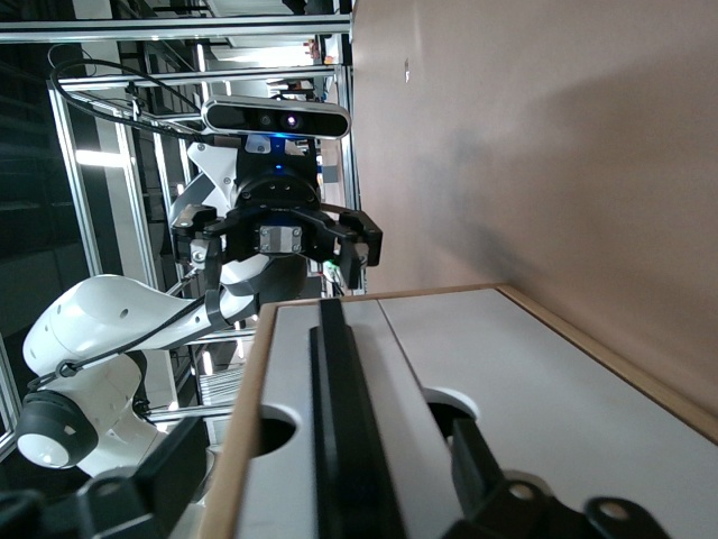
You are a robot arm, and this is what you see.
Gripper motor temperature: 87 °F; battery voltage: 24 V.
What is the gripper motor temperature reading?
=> 87 °F
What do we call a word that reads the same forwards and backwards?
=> It is called a palindrome.
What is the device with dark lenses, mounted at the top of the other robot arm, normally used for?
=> Capturing images
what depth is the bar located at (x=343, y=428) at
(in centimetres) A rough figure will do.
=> 15
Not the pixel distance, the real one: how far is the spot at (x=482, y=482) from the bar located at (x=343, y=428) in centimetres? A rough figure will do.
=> 5
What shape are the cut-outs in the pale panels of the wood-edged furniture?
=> Rounded
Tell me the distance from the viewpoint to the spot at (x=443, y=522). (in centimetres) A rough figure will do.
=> 13
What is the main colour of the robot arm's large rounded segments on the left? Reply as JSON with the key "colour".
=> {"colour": "white"}
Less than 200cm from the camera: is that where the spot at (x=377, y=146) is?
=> yes
